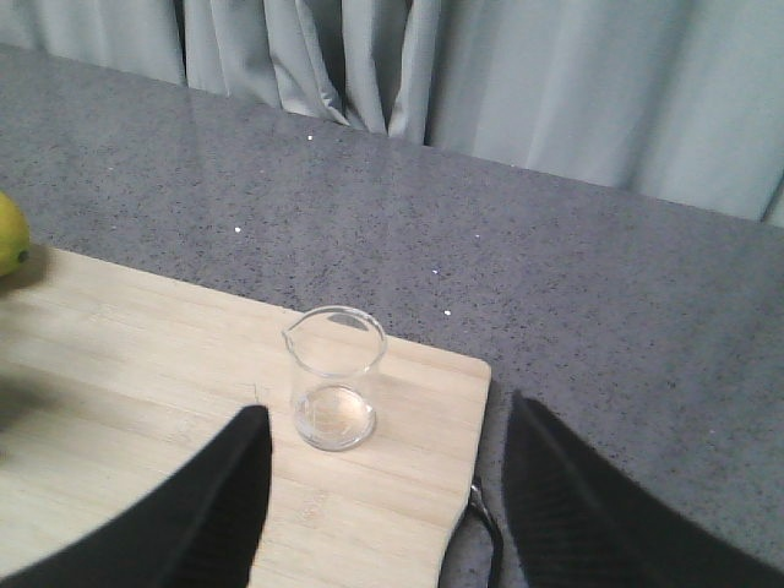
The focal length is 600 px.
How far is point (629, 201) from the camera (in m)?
0.595
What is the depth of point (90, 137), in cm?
57.7
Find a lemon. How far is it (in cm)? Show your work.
Location: (15, 232)
Edge pixels: (14, 203), (14, 270)
Apparent size = 270 - 203 = 67 px
Actual size ~ 4.0 cm
Distance from the camera = focal length * actual size / apparent size = 600 * 4.0 / 67 = 35.8 cm
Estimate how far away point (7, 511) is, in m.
0.269
